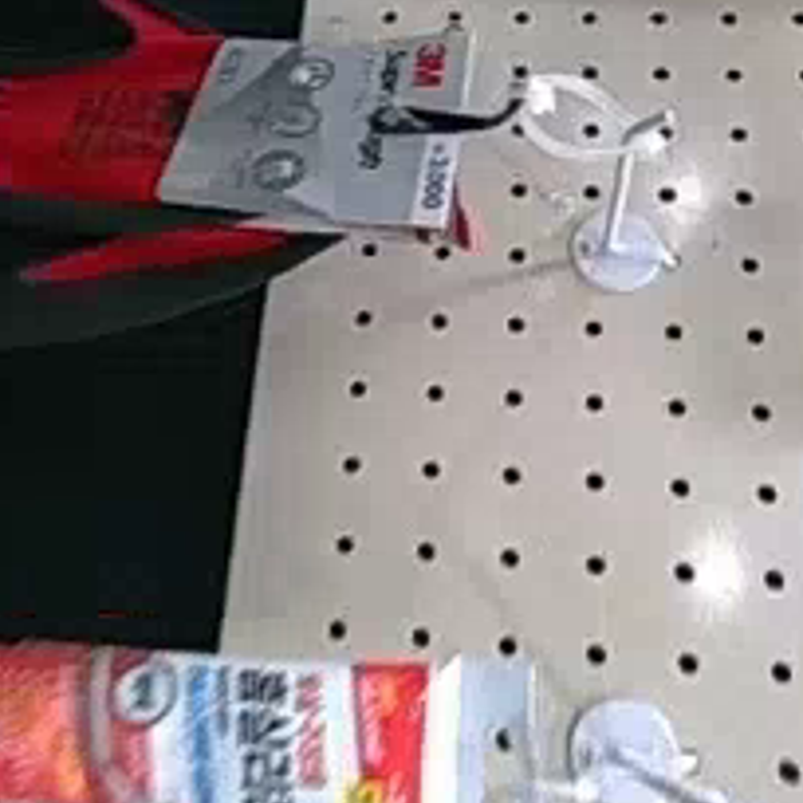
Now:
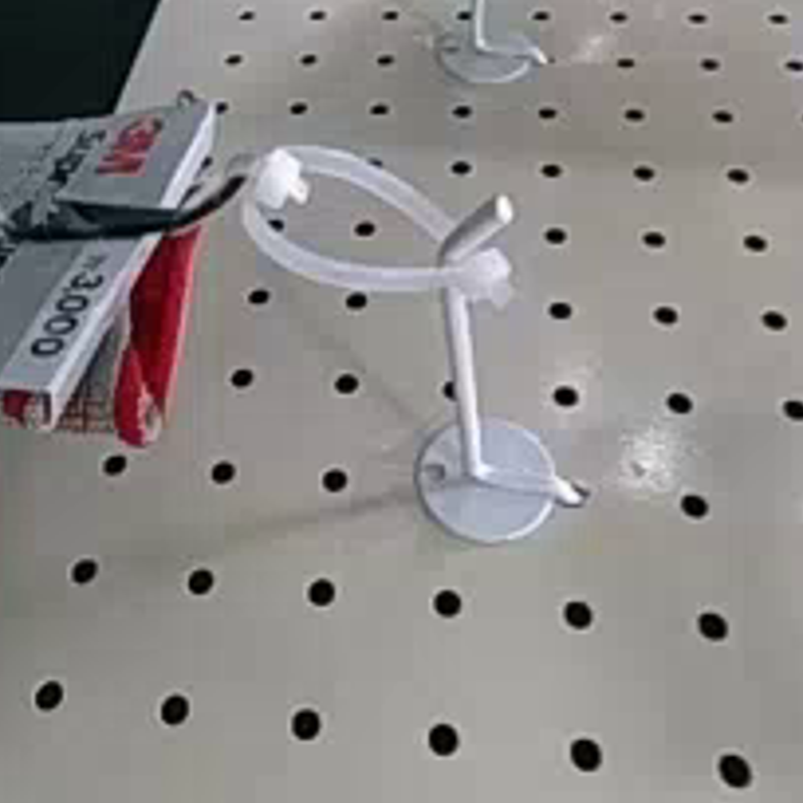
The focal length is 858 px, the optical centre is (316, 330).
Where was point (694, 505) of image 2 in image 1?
[750, 265]
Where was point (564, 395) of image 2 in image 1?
[666, 194]
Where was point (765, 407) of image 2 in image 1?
[802, 198]
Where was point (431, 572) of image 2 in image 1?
[583, 310]
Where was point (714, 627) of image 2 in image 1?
[756, 338]
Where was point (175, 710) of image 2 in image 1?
[436, 392]
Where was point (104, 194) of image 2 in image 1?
[425, 101]
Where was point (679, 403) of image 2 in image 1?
[743, 197]
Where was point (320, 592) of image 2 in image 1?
[515, 324]
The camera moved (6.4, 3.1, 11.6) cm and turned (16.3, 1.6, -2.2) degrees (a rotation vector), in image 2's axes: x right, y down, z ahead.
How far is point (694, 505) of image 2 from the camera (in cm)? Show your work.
In image 1: (750, 265)
Lens distortion: small
Corrected for the turn = (750, 265) rotated by (-16.3, -1.6, 2.2) degrees = (727, 528)
Disparity in x = 727 - 694 = 33 px
Pixels from centre = 727 - 316 = 411 px
Depth = (focal length * move right - pixels from centre * move ahead) / disparity = (858 * 6.4 - 411 * 11.6) / 33 = (5491.2 - 4767.6) / 33 = 723.6 / 33 = 21.9 cm
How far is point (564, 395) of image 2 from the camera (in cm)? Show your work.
In image 1: (666, 194)
Lens distortion: small
Corrected for the turn = (666, 194) rotated by (-16.3, -1.6, 2.2) degrees = (638, 453)
Disparity in x = 638 - 564 = 74 px
Pixels from centre = 638 - 316 = 322 px
Depth = (focal length * move right - pixels from centre * move ahead) / disparity = (858 * 6.4 - 322 * 11.6) / 74 = (5491.2 - 3735.2) / 74 = 1756 / 74 = 23.7 cm
